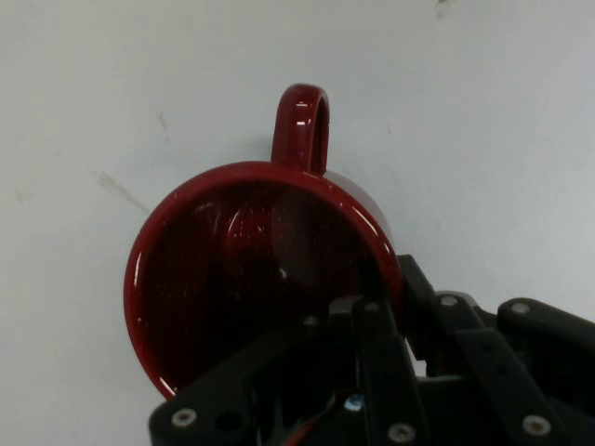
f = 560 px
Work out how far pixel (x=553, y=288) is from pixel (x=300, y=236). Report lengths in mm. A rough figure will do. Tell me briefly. It comes to 122 millimeters.
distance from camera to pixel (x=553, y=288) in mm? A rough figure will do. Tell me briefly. About 264 millimeters from the camera.
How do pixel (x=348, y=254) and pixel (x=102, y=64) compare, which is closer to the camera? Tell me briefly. Pixel (x=348, y=254) is closer to the camera.
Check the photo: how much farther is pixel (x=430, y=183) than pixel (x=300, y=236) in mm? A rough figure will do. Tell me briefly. The gap is 37 millimeters.
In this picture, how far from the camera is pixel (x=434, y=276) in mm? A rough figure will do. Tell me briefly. Somewhere near 276 millimeters.
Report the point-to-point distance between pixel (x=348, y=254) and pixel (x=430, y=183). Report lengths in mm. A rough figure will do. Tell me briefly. Around 70 millimeters, point to point.
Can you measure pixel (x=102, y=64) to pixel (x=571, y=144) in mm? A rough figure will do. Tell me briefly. That's roughly 253 millimeters.
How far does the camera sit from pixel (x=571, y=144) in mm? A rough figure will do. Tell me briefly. Somewhere near 266 millimeters.
